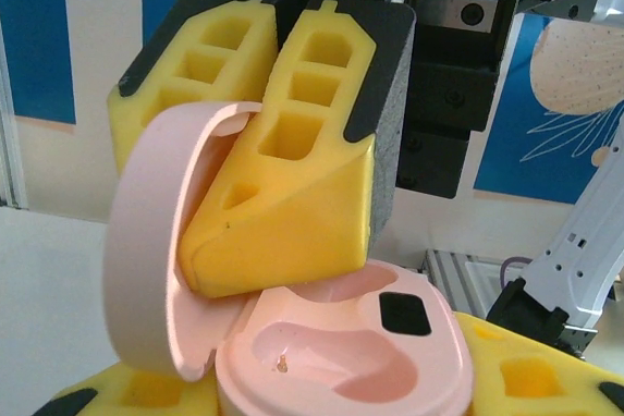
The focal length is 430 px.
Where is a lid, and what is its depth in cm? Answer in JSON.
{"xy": [148, 247], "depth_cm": 5.4}
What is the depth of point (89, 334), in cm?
46.7
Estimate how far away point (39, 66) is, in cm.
65.1
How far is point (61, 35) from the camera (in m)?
0.632
